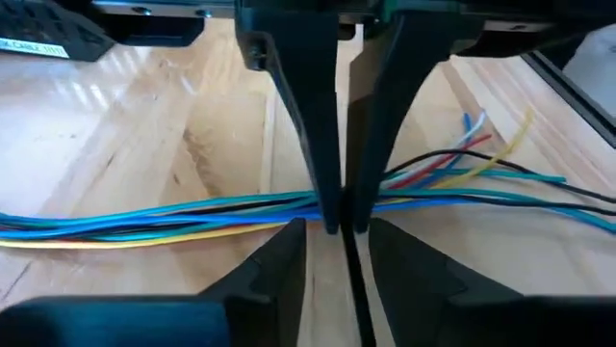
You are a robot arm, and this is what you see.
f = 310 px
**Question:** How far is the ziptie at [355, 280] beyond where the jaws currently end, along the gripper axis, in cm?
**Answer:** 0.7 centimetres.

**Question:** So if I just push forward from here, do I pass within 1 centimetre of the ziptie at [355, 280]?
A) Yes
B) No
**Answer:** B

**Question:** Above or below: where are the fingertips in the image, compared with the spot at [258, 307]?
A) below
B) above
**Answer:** B

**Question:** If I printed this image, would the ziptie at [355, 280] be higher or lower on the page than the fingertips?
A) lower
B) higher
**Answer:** A

